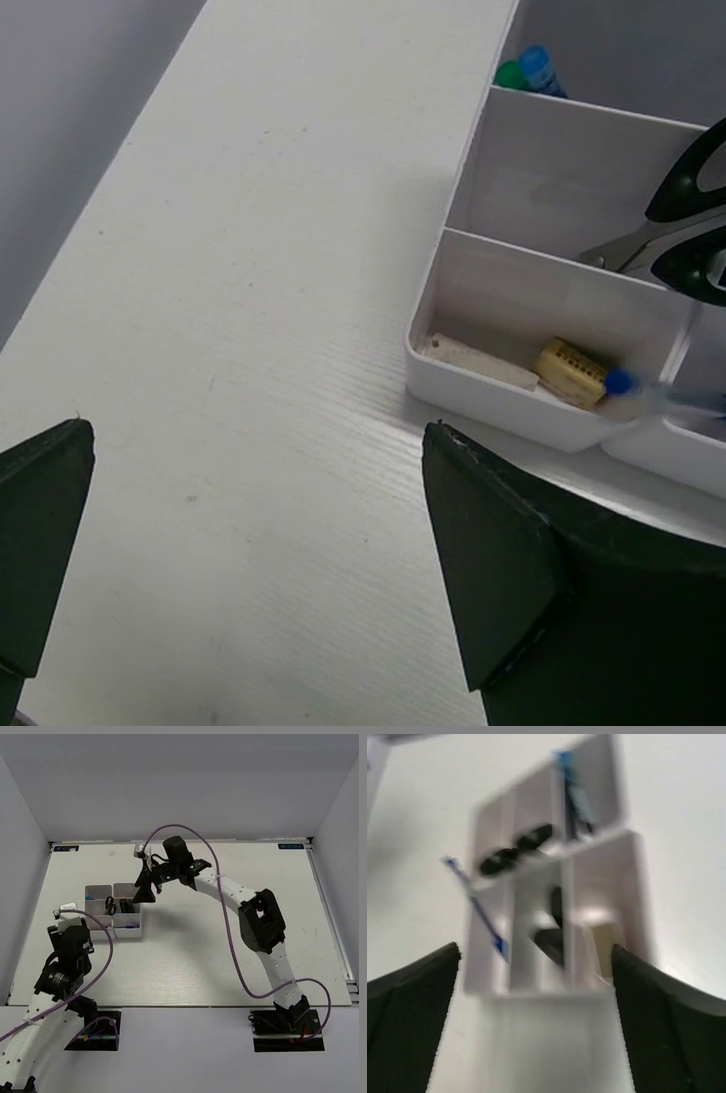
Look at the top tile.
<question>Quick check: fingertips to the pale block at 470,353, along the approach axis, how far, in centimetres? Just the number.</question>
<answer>11.3</answer>
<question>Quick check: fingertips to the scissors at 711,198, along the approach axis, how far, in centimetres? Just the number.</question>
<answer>8.7</answer>
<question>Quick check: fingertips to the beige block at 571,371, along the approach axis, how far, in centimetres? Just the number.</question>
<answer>9.0</answer>
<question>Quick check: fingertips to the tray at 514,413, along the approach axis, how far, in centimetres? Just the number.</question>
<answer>6.8</answer>
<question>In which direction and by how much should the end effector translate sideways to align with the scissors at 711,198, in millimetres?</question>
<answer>150 to the right</answer>
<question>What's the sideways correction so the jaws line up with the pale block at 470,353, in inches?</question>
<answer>4.0 to the right</answer>
